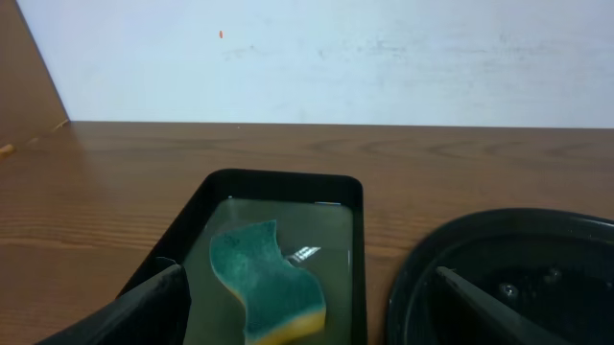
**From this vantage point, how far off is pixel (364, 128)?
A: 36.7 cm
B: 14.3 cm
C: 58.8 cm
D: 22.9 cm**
C: 58.8 cm

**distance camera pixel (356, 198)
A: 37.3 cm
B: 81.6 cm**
A: 37.3 cm

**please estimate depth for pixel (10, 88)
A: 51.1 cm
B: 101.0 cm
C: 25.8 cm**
A: 51.1 cm

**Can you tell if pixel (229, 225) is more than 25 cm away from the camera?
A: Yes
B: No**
A: Yes

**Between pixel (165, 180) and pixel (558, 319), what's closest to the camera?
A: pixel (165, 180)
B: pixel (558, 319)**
B: pixel (558, 319)

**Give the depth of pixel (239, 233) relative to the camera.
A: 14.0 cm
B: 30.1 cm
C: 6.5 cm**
B: 30.1 cm

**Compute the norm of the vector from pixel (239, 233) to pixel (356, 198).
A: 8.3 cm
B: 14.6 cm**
B: 14.6 cm

